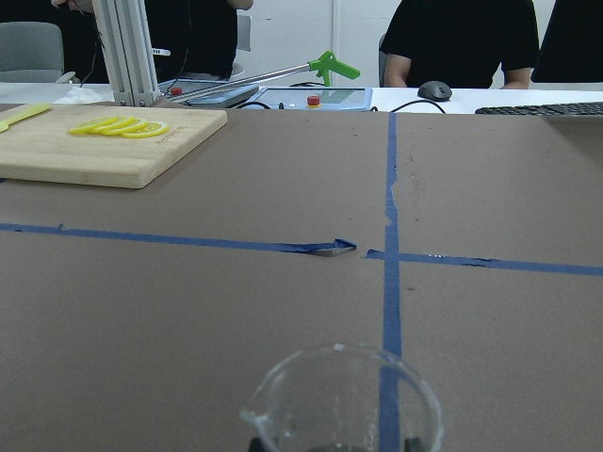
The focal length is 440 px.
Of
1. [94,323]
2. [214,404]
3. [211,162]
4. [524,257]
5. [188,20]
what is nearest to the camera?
[214,404]

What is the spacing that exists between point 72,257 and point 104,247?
2.3 centimetres

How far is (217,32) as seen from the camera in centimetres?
159.8

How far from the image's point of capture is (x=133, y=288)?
0.938 ft

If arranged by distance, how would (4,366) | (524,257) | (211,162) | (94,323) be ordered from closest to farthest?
(4,366) < (94,323) < (524,257) < (211,162)

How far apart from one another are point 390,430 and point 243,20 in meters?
1.839

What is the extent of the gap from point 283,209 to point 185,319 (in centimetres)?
15.1

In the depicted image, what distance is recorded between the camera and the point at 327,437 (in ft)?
0.625

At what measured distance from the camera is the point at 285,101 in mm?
1042

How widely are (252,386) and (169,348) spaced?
0.055 m

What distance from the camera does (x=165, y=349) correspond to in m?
0.237

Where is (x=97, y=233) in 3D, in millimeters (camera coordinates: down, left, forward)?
(7, 166, 352)

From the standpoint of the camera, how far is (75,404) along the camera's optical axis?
207mm

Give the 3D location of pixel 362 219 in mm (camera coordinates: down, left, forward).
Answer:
(-4, -50, 364)

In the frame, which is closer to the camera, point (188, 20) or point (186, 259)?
point (186, 259)

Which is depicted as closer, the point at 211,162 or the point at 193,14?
the point at 211,162

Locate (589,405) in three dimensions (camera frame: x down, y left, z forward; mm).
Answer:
(84, -133, 201)

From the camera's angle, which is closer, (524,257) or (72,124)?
(524,257)

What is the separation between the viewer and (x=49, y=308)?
0.270 m

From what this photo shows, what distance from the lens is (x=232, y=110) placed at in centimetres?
68.3

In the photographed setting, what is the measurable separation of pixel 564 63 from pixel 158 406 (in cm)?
71.5

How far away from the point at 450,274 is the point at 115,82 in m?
0.601

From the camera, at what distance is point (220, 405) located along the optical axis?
205mm
